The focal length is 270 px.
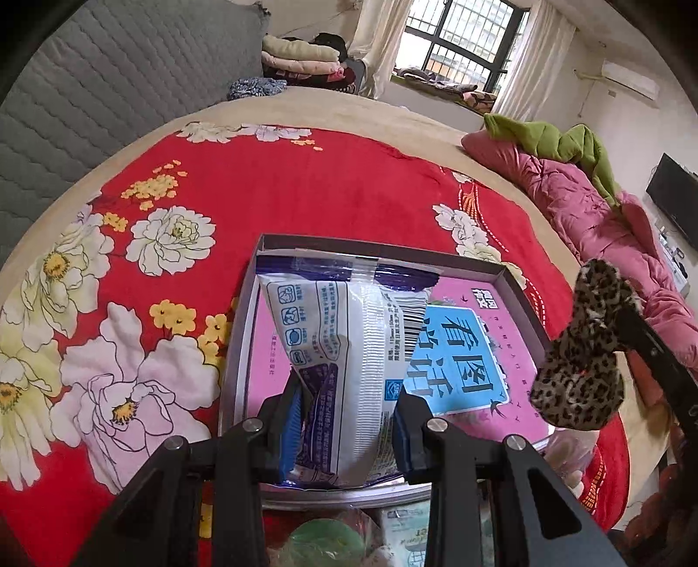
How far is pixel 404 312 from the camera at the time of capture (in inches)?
3.90

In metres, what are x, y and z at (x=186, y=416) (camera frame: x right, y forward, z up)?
(-0.104, 0.141, -0.073)

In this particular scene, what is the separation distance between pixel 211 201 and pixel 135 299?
162 millimetres

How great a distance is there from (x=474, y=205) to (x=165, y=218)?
1.699 ft

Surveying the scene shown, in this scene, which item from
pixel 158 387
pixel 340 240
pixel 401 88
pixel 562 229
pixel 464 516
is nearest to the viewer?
pixel 464 516

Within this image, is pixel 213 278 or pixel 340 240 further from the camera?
pixel 340 240

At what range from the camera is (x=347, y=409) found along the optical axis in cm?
8.6

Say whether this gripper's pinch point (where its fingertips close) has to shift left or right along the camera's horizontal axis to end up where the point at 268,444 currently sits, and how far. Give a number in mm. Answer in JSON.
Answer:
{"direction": "left", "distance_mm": 22}

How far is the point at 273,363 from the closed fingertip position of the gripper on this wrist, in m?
0.078

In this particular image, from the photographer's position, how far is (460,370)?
0.218m

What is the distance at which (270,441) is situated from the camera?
0.222 feet

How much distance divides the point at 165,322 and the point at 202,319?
31 millimetres

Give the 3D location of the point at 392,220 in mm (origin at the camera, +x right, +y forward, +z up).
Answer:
(63, 351, 115)

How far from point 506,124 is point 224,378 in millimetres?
1097

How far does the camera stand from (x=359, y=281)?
100 mm

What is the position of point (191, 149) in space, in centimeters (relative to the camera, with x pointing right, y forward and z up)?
(-26.9, 35.1, 27.1)

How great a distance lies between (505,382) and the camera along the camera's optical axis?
218 millimetres

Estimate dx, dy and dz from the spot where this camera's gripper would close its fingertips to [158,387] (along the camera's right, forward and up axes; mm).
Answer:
(-131, 17, -23)

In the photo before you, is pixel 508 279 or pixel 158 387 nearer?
pixel 158 387

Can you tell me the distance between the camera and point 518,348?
0.820 feet

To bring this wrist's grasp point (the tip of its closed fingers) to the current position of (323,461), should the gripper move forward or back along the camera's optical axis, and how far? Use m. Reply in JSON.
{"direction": "back", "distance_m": 0.046}

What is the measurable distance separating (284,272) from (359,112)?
106.3 centimetres

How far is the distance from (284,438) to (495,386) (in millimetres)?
215

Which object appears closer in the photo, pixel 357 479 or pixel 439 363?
pixel 357 479

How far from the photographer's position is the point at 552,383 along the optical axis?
4.91 inches

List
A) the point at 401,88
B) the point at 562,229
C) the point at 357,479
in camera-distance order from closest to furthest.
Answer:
1. the point at 357,479
2. the point at 562,229
3. the point at 401,88

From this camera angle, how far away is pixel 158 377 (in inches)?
6.02
